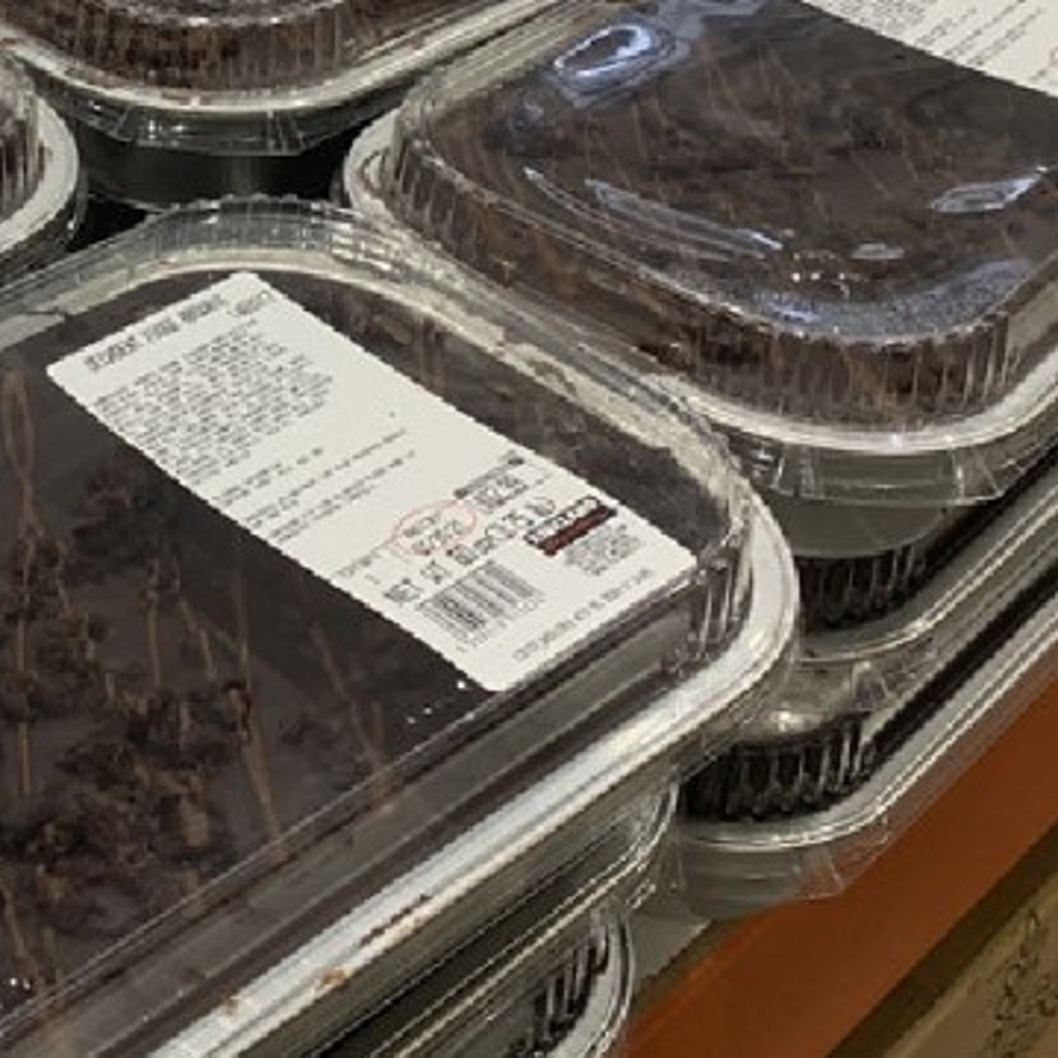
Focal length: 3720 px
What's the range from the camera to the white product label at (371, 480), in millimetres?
783 mm

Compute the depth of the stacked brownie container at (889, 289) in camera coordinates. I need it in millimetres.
864 mm

